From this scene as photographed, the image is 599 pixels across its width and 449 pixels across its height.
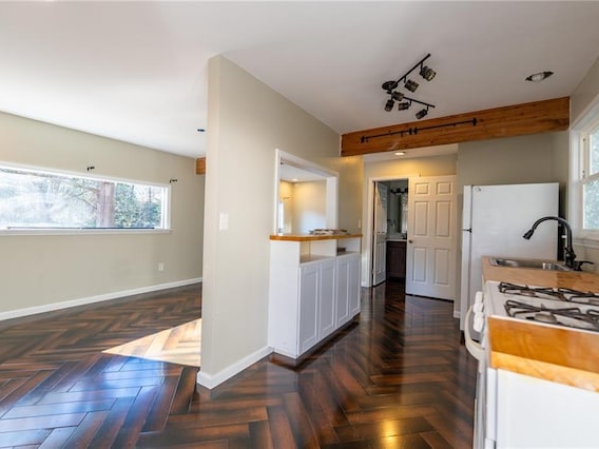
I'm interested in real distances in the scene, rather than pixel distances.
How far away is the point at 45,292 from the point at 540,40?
214 inches

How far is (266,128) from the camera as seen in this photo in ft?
8.16

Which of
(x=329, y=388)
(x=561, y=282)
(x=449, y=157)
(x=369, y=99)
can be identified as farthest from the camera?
(x=449, y=157)

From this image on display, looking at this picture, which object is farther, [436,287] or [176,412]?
[436,287]

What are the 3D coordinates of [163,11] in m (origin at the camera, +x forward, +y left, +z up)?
(1.54, 0.77, 1.22)

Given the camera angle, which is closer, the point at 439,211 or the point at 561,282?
the point at 561,282

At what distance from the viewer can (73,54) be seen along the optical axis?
1.97 meters

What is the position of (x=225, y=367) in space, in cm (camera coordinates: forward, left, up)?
(210, 57, -110)

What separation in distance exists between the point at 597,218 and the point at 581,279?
2.61 ft

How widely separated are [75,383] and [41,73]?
8.19 feet

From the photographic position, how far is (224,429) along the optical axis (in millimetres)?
1582

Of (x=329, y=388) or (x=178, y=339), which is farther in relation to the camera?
(x=178, y=339)

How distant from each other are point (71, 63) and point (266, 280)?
2.36m

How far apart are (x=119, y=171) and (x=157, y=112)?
1642 mm

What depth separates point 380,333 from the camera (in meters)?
3.09

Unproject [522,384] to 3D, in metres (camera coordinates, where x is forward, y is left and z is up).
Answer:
(0.62, -0.48, -0.34)

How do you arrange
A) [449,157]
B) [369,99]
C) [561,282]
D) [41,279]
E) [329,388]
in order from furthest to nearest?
[449,157]
[41,279]
[369,99]
[329,388]
[561,282]

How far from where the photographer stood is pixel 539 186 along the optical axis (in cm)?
270

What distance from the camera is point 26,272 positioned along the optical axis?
10.6ft

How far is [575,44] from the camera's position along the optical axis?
190 cm

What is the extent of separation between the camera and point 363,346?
108 inches

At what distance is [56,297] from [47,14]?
11.0 feet

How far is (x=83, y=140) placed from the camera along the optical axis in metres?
3.71
